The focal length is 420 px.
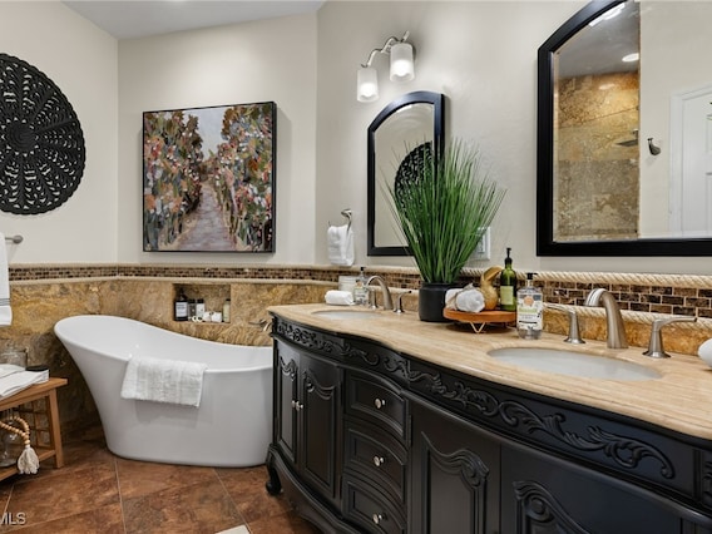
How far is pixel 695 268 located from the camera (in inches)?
45.8

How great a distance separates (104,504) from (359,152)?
2.19 metres

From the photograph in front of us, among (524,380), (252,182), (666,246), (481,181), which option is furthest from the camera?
(252,182)

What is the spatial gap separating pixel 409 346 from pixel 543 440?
43 cm

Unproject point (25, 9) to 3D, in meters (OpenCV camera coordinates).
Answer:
(-1.99, -1.55, 2.46)

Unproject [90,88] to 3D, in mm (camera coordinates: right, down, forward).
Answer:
(-1841, -1240, 2854)

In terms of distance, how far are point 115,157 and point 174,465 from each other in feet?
7.15

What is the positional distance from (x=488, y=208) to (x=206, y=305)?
210 centimetres

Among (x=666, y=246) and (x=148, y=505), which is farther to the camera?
(x=148, y=505)

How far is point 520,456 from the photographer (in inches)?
33.8

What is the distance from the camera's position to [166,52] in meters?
2.95

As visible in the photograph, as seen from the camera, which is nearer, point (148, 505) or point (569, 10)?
point (569, 10)

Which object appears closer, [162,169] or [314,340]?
[314,340]

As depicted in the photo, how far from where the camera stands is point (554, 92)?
4.92ft

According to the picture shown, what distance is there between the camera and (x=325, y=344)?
1.57 metres

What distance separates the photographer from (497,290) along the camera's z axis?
1.60 m

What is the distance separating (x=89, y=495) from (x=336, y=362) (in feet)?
4.97

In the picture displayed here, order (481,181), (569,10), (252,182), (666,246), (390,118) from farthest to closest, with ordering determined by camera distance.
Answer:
(252,182) > (390,118) > (481,181) > (569,10) > (666,246)

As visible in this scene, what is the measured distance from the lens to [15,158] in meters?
2.41

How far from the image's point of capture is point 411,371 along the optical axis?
1168mm

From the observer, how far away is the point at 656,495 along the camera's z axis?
0.67 meters

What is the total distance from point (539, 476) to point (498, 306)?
2.58 ft

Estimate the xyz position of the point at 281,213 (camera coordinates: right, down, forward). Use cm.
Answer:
(-50, -35, 278)
